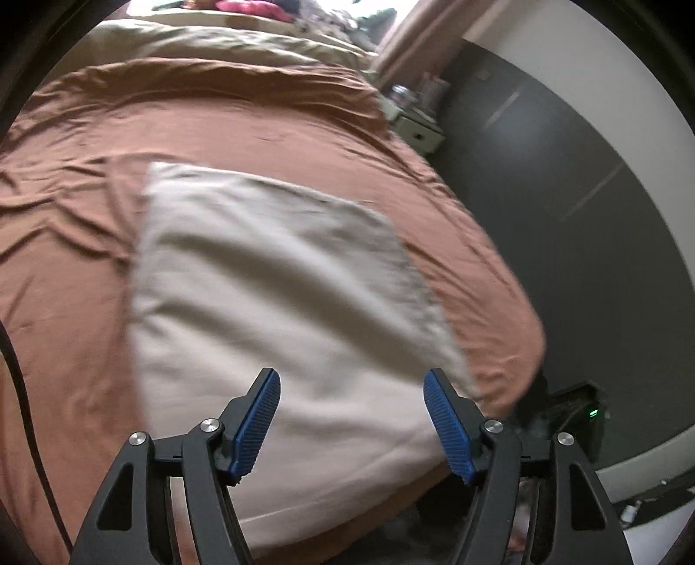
Which one is less deep in the scene, point x=330, y=204 or point x=541, y=290?
Point x=330, y=204.

Estimate depth: point x=458, y=336.
The depth is 368 mm.

In this image, is point x=407, y=75 over 450 mm away from the camera? Reply YES or NO.
YES

What's the z-distance of point x=181, y=175 from the camera?
266 mm or so.

Depth reading at point x=249, y=427?
Depth: 77 mm.

Need depth of point x=206, y=381 from the camera.
177 mm from the camera.

Between point x=181, y=175 and point x=407, y=75, how far is it?
Straight line: 1540 mm.

How far are point x=249, y=427 and point x=206, y=381 from each other?
About 128 mm apart.

